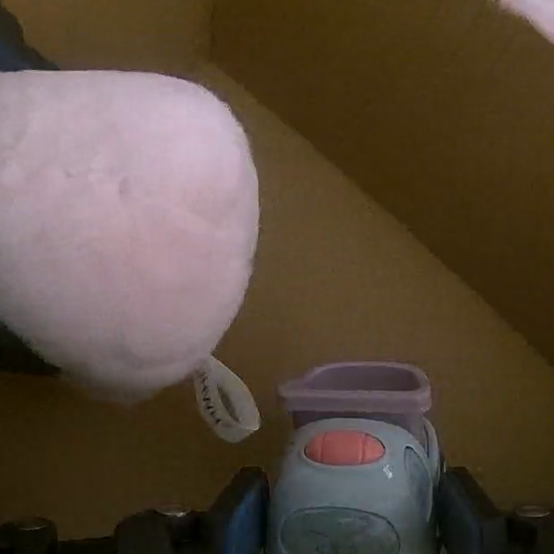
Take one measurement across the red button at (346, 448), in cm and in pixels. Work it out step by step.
Real size ≈ 1.6 cm
Opposite edges: (305, 448), (384, 448)
Size in pixels = 384 − 305 = 79 px
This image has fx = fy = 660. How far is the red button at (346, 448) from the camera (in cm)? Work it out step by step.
Depth = focal length × real size ÷ size in pixels = 660 × 1.6 ÷ 79 = 13.4 cm
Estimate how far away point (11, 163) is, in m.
0.111
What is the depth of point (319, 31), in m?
0.212
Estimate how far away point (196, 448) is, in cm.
20.7
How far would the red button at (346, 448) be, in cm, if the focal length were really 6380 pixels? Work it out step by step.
Depth = focal length × real size ÷ size in pixels = 6380 × 1.6 ÷ 79 = 129.2 cm
